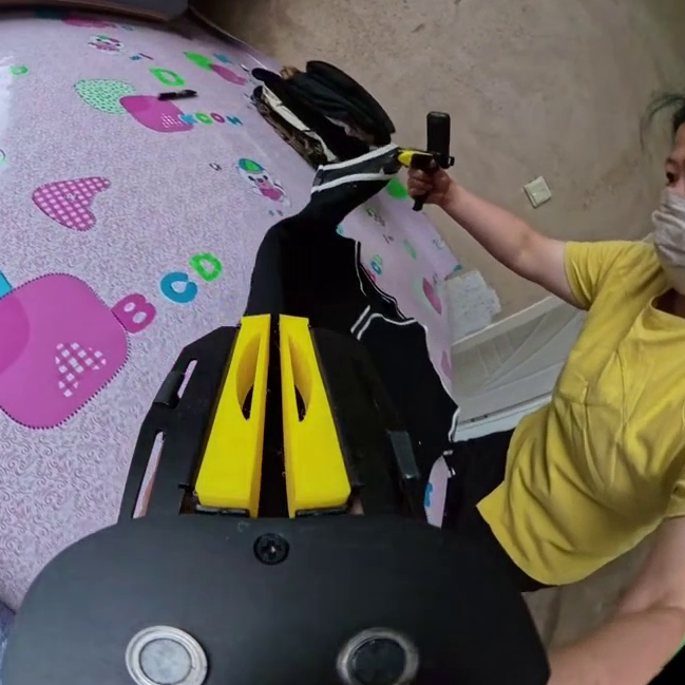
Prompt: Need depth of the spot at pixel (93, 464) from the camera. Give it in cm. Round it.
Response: 18

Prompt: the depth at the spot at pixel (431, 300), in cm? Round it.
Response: 95

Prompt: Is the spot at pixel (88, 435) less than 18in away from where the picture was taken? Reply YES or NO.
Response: YES

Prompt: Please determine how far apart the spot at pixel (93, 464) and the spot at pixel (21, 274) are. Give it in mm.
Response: 197

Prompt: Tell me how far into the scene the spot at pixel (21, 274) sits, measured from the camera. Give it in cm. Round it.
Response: 17

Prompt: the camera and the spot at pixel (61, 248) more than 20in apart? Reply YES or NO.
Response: NO

